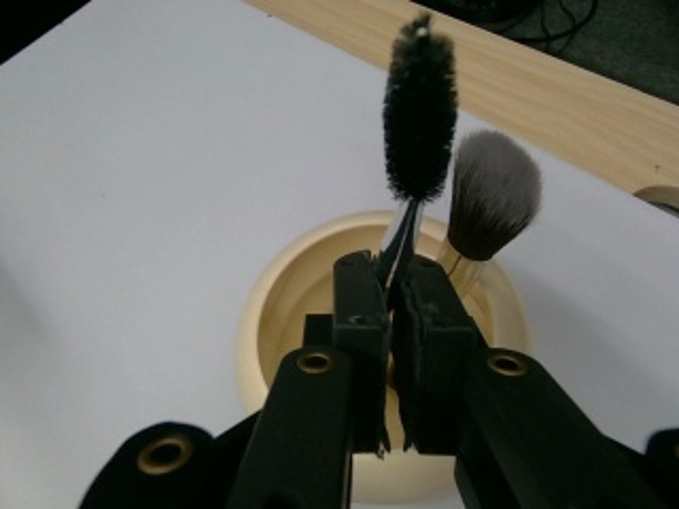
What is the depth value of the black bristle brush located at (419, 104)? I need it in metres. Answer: The black bristle brush located at (419, 104) sits about 0.080 metres away.
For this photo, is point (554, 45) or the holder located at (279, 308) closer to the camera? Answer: It looks like the holder located at (279, 308) is nearer.
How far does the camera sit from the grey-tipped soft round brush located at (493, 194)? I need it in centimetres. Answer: Its depth is about 11.2 centimetres.
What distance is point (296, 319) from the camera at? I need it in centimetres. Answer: 18.6 centimetres from the camera.
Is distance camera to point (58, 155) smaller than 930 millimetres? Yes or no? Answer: yes
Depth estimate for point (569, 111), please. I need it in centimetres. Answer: Maybe 32.3 centimetres.
